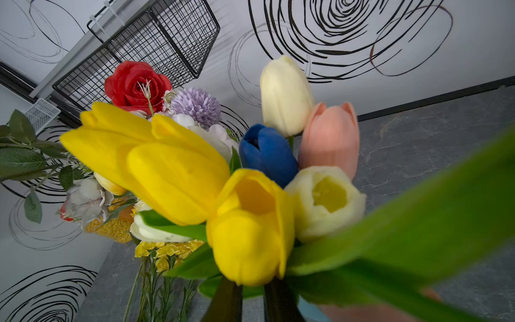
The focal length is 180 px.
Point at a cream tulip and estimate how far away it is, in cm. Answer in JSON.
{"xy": [287, 96], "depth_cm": 10.1}
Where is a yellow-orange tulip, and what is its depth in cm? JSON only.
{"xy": [153, 158], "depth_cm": 6.6}
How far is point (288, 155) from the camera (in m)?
0.099
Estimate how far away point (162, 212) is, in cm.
7.4
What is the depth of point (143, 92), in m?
0.239
